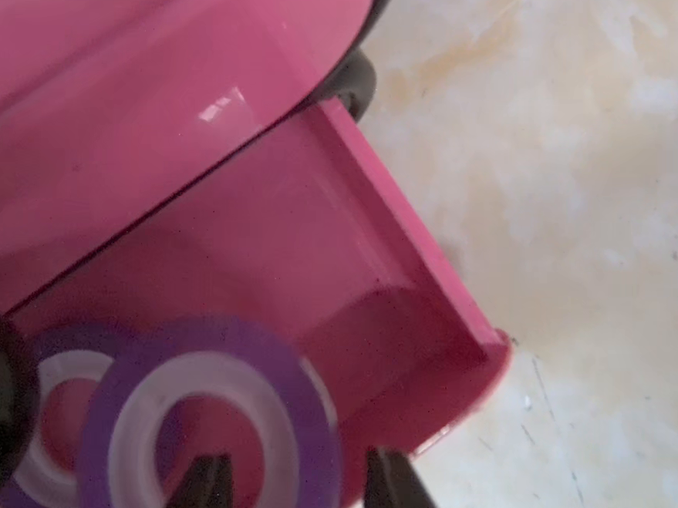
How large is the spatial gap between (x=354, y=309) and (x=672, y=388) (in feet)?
0.319

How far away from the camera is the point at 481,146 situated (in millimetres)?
169

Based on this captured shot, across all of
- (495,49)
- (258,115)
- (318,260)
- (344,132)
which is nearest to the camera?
(258,115)

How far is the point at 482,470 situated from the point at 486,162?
0.086 m

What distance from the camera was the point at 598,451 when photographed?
0.165 m

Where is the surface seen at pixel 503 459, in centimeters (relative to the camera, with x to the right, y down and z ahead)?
(4.7, 5.4, 16.4)

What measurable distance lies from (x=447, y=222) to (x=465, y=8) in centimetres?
6.9

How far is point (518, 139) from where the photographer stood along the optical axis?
16.9 cm

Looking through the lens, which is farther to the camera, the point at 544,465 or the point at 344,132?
the point at 544,465

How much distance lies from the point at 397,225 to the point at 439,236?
0.040m

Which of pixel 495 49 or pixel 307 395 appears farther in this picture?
pixel 495 49

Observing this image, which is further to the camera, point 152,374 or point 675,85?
point 675,85

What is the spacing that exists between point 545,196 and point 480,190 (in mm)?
20

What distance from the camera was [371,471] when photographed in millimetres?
97

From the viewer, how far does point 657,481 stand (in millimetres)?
166

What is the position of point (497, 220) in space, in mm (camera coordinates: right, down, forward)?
(49, -11, 168)

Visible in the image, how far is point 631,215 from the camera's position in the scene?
0.557ft

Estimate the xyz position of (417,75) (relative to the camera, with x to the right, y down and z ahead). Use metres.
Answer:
(0.026, -0.056, 0.169)

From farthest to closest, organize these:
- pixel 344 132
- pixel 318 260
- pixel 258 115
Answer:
pixel 318 260, pixel 344 132, pixel 258 115

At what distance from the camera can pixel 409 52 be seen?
0.169m

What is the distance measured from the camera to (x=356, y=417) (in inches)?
5.74

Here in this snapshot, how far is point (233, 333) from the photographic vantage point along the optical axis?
0.335ft

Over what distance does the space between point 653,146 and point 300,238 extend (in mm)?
116
